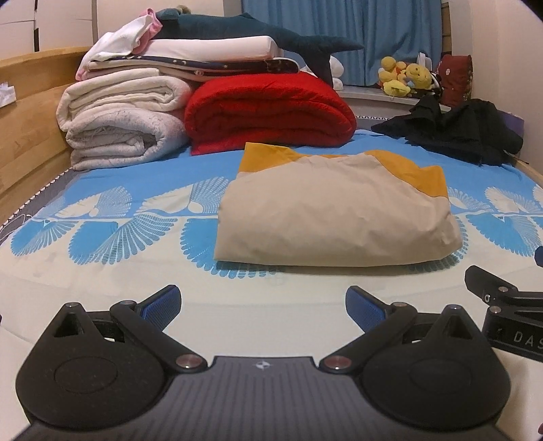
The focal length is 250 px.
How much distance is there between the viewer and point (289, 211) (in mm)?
344

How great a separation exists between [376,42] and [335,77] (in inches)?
34.93

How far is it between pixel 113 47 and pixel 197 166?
0.643 m

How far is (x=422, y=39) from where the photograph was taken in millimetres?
1350

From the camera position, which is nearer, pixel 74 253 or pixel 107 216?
pixel 74 253

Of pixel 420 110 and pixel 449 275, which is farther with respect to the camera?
pixel 420 110

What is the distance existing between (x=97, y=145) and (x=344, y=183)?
91.9 cm

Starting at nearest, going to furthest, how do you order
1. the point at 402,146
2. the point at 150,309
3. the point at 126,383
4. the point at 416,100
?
the point at 126,383
the point at 150,309
the point at 402,146
the point at 416,100

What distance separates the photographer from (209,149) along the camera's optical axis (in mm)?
815

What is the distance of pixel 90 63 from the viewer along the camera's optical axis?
2.125 feet

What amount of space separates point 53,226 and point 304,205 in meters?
0.645

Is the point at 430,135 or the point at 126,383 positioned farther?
the point at 430,135

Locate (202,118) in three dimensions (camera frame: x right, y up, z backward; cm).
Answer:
(-20.6, 34.7, -74.9)

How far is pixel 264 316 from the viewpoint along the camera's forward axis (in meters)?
0.284

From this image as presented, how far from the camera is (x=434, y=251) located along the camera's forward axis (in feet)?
0.991

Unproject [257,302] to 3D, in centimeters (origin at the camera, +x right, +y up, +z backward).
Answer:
(-1.0, -9.5, -30.4)

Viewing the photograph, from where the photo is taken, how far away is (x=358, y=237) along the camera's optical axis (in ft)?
1.032

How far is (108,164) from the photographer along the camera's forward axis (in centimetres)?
81.7

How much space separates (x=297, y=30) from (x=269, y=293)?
195.9 cm

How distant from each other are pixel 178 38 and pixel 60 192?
0.744 meters

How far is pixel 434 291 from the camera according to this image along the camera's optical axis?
278 mm

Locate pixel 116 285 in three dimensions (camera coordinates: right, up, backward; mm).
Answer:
(-235, -93, -339)

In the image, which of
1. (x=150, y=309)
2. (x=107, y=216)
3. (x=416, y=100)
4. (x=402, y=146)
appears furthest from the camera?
(x=416, y=100)
